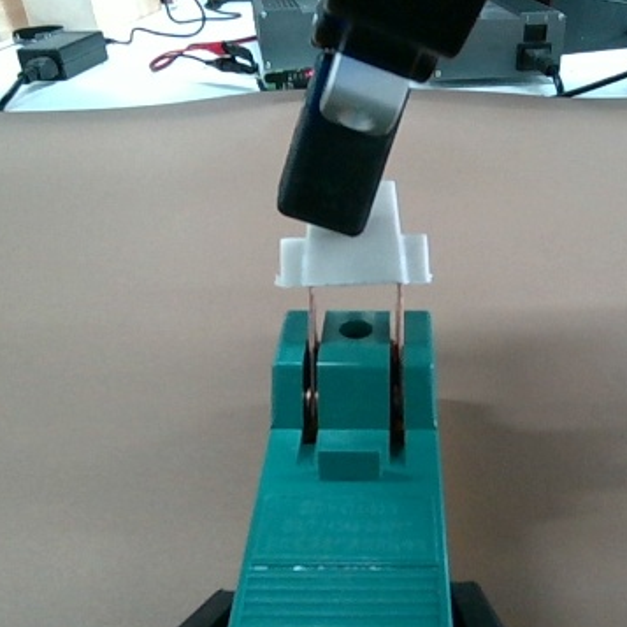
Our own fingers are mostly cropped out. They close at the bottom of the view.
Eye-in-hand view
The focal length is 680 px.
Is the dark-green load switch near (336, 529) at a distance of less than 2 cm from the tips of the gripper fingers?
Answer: No.
